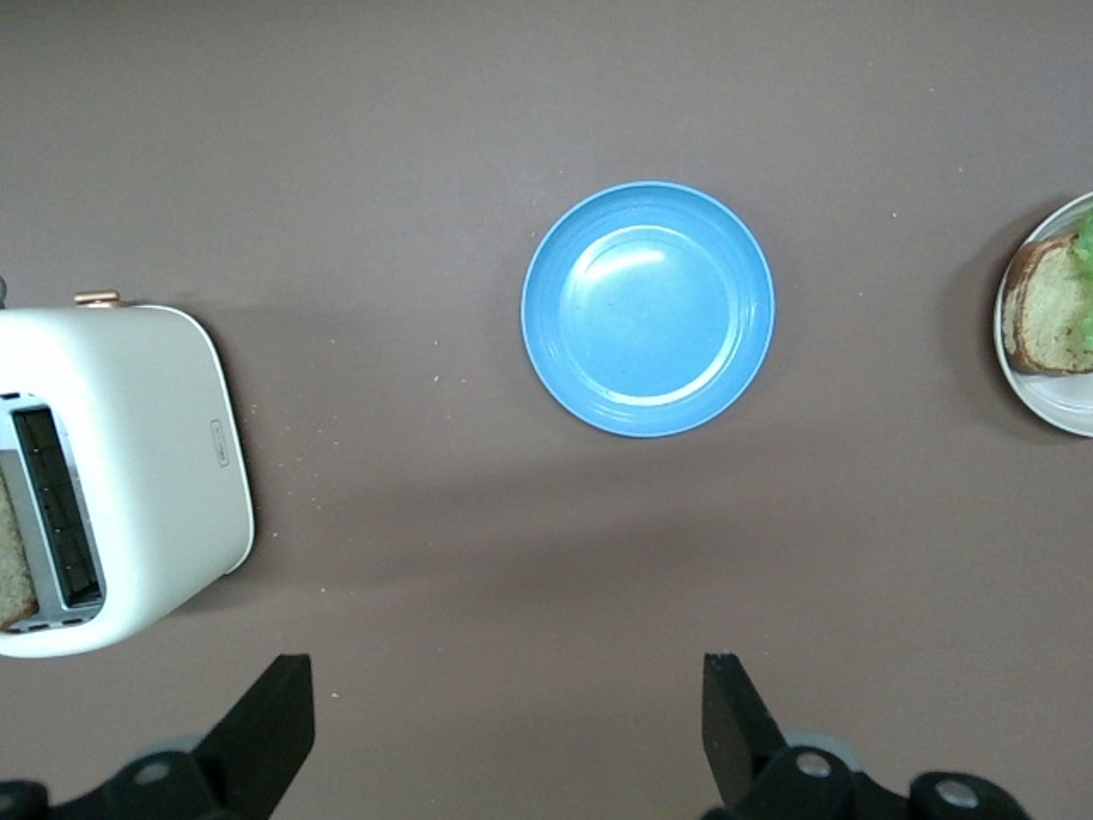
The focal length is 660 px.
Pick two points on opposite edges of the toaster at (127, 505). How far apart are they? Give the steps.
Physical size ≈ 22.9 cm
Opposite edges: (127, 304), (127, 636)
Apparent size = 636 − 304 = 332 px
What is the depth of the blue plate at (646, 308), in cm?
51.2
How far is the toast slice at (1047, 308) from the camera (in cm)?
50.6
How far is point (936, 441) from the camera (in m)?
0.553
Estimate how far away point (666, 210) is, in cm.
51.6
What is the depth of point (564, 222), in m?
0.513
